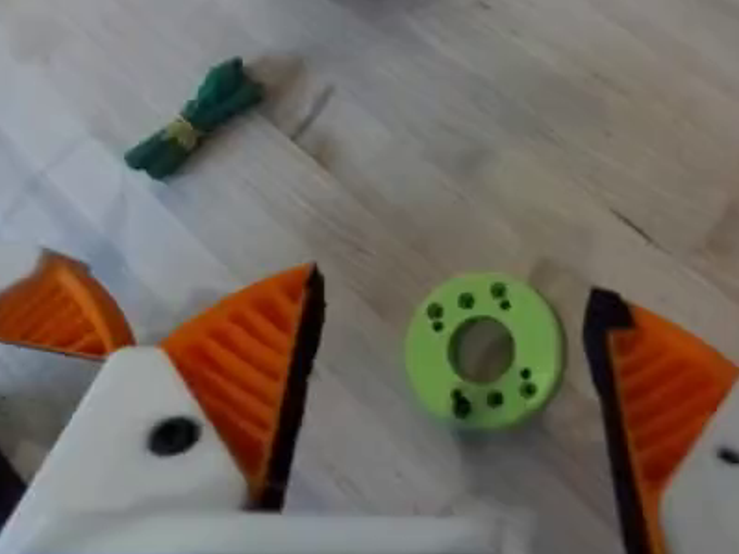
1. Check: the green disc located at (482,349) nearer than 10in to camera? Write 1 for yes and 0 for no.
0
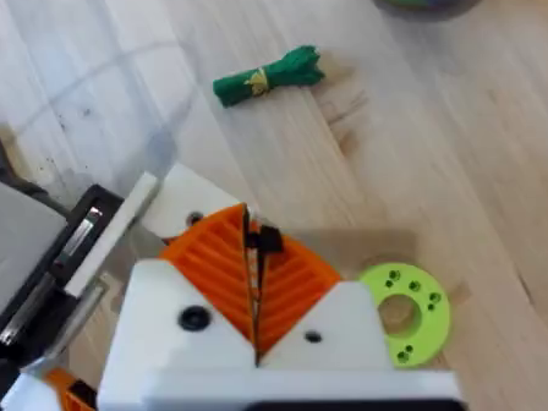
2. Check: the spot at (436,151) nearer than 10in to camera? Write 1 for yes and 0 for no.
0
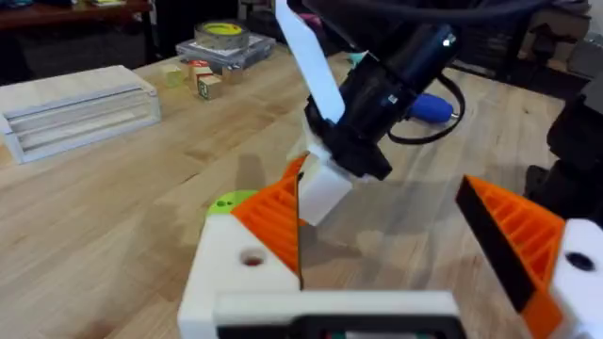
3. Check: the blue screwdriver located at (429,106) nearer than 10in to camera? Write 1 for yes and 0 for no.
0
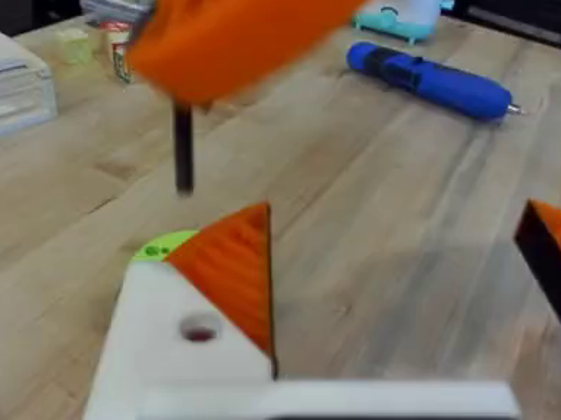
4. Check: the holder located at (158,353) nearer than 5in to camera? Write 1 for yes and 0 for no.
1
